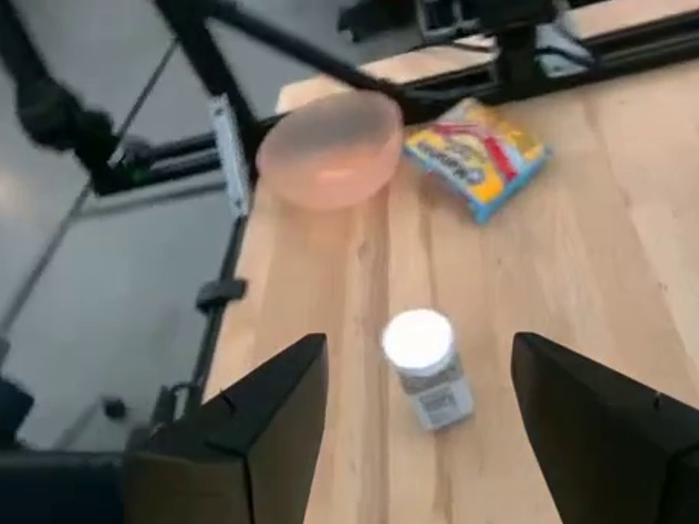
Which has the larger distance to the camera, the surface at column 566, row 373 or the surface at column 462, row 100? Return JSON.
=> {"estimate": "surface at column 462, row 100"}
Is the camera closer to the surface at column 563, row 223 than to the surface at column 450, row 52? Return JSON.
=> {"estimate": true}
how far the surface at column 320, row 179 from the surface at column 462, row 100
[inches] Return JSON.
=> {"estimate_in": 8.3}
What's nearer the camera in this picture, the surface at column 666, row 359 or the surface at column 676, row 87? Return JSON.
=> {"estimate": "surface at column 666, row 359"}
